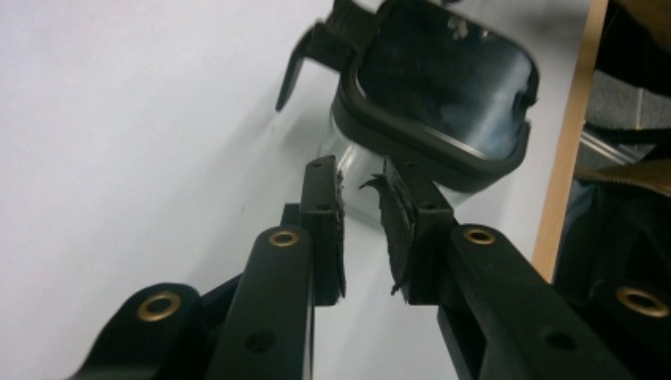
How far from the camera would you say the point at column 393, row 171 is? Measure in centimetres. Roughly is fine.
I'd say 10 cm.
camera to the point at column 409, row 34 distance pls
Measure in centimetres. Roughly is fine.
Maybe 14 cm.
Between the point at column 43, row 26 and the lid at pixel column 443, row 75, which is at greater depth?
The point at column 43, row 26 is the farther one.
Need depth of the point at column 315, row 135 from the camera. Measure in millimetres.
Its depth is about 214 mm.
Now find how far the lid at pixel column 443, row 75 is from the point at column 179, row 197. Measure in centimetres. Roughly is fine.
Looks like 14 cm.
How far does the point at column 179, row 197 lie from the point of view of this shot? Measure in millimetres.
It's roughly 181 mm from the lens.
